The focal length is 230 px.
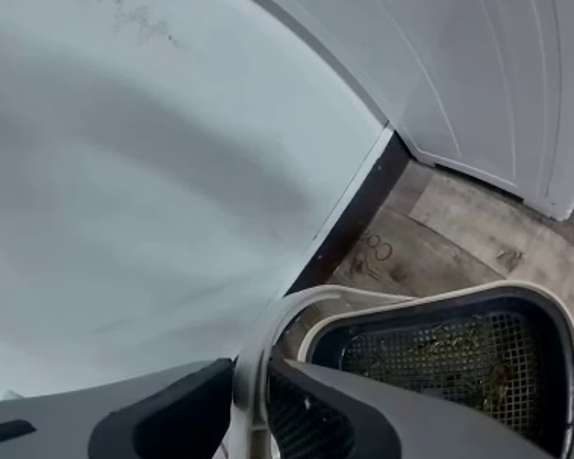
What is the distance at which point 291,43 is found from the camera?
238mm

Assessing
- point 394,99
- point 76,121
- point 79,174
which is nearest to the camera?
point 76,121

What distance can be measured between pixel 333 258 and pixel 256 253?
15.9 cm

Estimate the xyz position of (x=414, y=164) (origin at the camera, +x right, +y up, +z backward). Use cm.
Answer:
(23.1, 11.8, -39.7)

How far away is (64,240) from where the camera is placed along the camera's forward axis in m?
0.20

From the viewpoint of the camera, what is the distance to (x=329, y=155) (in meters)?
0.34

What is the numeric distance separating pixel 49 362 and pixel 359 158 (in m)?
0.66

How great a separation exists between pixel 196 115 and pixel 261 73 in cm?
9.0

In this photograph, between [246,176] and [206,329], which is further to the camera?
[206,329]

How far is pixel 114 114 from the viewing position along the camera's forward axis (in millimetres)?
184

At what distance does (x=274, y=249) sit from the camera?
372 mm

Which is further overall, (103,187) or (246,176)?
(246,176)

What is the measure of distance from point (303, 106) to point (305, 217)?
164 millimetres

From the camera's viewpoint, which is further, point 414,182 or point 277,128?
point 414,182

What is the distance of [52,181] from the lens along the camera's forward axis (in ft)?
0.56

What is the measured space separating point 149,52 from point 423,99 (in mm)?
302

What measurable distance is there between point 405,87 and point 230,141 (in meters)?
0.21

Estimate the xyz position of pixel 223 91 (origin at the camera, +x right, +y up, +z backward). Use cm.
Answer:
(-6.5, 15.5, -23.1)

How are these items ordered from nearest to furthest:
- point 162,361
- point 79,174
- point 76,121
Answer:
1. point 76,121
2. point 79,174
3. point 162,361

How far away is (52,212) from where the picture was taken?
182 mm

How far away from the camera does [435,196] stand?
0.36 metres

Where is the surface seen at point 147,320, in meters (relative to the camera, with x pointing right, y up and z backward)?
(-0.226, -0.149, -0.313)

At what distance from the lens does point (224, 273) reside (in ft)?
1.14
